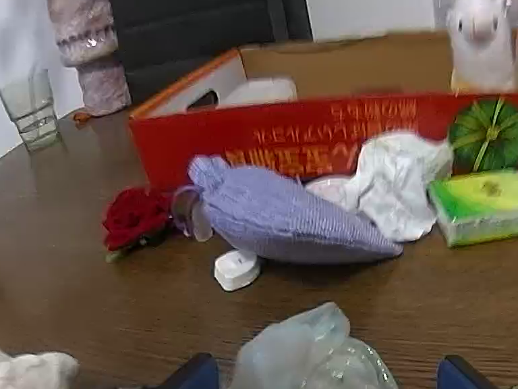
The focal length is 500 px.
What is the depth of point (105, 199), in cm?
42.7
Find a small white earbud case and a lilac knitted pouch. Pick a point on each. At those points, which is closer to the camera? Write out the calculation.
Small white earbud case: at (237, 269), depth ≈ 28.3 cm
Lilac knitted pouch: at (288, 214), depth ≈ 25.1 cm
Comparison: 25.1 < 28.3
Answer: lilac knitted pouch
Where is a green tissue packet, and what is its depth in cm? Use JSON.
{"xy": [490, 205], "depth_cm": 27.5}
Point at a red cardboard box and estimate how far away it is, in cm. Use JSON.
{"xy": [301, 143], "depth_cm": 35.0}
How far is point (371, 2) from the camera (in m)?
0.613
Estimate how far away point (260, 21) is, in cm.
54.8
